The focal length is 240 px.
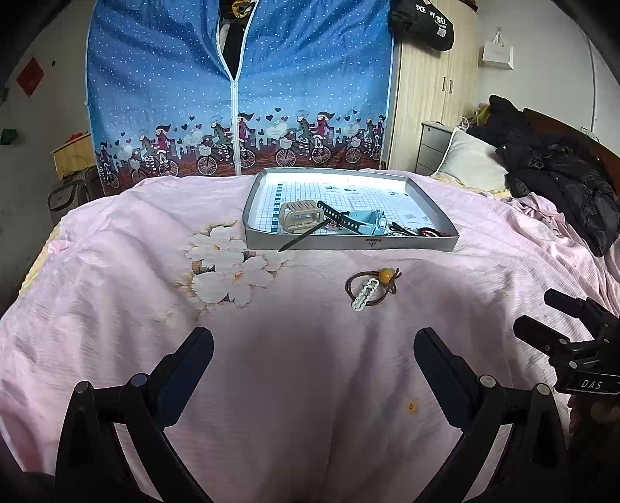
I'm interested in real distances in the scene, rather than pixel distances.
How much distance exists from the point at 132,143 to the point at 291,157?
2.568 feet

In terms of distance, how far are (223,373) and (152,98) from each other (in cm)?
112.3

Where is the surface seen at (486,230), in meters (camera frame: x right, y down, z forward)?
(0.367, -0.065, 0.399)

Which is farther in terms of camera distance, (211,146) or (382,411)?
(211,146)

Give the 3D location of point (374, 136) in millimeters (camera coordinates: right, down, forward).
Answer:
(336, -667, 1114)

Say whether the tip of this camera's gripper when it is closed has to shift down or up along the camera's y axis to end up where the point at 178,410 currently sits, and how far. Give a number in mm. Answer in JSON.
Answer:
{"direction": "down", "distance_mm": 19}

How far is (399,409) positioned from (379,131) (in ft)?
4.264

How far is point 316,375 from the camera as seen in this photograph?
180 mm

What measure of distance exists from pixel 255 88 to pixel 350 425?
3.626ft

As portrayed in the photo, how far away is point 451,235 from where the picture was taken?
0.368m

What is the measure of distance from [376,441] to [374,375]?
0.189ft

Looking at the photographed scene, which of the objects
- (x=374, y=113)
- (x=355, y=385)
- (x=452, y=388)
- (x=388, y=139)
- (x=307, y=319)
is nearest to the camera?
(x=452, y=388)

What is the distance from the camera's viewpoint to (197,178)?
0.519 metres

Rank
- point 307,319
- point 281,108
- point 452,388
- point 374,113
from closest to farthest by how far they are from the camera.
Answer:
point 452,388 < point 307,319 < point 281,108 < point 374,113

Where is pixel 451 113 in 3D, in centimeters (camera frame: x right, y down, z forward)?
(89.4, -94.3, 110.4)

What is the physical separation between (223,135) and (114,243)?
31.99 inches

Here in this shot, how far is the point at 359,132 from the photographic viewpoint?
1056 mm

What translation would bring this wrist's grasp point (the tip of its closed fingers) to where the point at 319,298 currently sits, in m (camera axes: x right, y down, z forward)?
(0.009, 0.007, 0.136)

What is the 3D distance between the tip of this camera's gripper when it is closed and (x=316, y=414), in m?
0.081

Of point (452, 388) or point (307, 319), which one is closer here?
point (452, 388)

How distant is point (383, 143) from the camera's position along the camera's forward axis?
1185 millimetres

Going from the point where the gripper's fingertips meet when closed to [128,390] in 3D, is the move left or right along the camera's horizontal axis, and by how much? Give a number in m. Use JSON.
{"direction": "left", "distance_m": 0.061}

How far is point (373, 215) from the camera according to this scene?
0.366 m

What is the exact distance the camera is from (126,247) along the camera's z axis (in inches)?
10.45

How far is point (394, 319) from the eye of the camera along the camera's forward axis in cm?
24.3

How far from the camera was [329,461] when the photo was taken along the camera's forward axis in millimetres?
121
